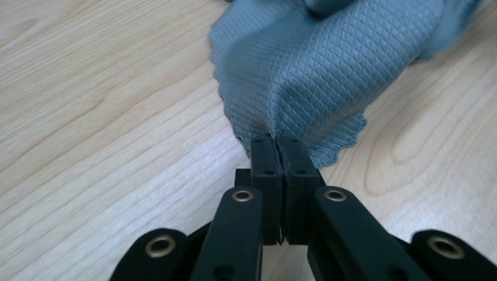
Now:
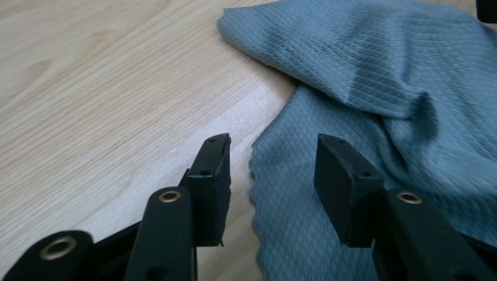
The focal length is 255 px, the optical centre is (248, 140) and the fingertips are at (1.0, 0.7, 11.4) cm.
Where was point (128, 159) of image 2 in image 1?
[103, 83]
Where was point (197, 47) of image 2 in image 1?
[166, 3]
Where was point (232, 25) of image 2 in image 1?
out of view
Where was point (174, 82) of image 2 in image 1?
[145, 28]
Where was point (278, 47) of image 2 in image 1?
out of view
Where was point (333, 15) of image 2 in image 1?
out of view
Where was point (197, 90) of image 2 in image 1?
[165, 33]
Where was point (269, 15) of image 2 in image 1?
out of view
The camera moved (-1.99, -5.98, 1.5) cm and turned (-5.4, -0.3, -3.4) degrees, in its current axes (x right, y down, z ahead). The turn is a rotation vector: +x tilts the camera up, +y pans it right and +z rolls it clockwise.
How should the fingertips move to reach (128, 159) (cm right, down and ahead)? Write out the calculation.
Match in image 1: (103, 83)
Lens distortion: small
Without the rotation = (103, 83) rotated by (5.4, 0.3, 3.4) degrees = (105, 49)
Parallax in y = 49 - 159 = -110 px
Pixels from centre = 49 - 140 = -91 px
Depth = (focal length * move down - pixels from centre * move ahead) / parallax = (255 * (-5.98) - (-91) * 1.5) / (-110) = (-1524.9 - (-136.5)) / (-110) = -1388.4 / (-110) = 12.6 cm
Right of the camera = (x - centre x) * depth / focal length = (128 - 248) * 12.6 / 255 = -5.9 cm
Down from the camera = (y - centre y) * depth / focal length = (159 - 140) * 12.6 / 255 = 0.9 cm
From the fingertips = (right, down, depth) - fingertips = (-5.9, 0.9, 12.6) - (1.0, 0.7, 11.4) = (-6.9, 0.2, 1.2) cm
Would the fingertips close on that exact spot? no
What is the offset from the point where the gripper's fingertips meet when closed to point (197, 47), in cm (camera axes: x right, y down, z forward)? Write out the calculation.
Match in image 1: (166, 3)
Lens distortion: small
Without the rotation = (166, 3) rotated by (5.4, 0.3, 3.4) degrees = (172, -34)
Parallax in y = -34 - 47 = -81 px
Pixels from centre = -34 - 140 = -174 px
Depth = (focal length * move down - pixels from centre * move ahead) / parallax = (255 * (-5.98) - (-174) * 1.5) / (-81) = (-1524.9 - (-261)) / (-81) = -1263.9 / (-81) = 15.6 cm
Right of the camera = (x - centre x) * depth / focal length = (197 - 248) * 15.6 / 255 = -3.1 cm
Down from the camera = (y - centre y) * depth / focal length = (47 - 140) * 15.6 / 255 = -5.7 cm
From the fingertips = (right, down, depth) - fingertips = (-3.1, -5.7, 15.6) - (1.0, 0.7, 11.4) = (-4.1, -6.4, 4.2) cm
Would the fingertips close on that exact spot? no
